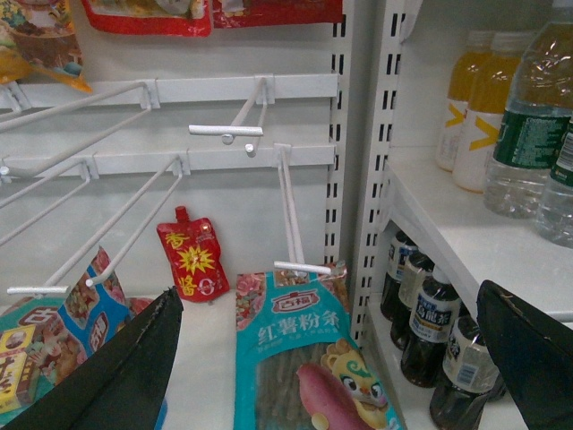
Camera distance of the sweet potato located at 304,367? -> ~46.1 cm
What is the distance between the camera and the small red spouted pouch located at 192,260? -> ~60.8 cm
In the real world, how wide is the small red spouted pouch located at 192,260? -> ~9.0 cm
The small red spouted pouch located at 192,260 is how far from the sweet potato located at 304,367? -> ~26.6 cm
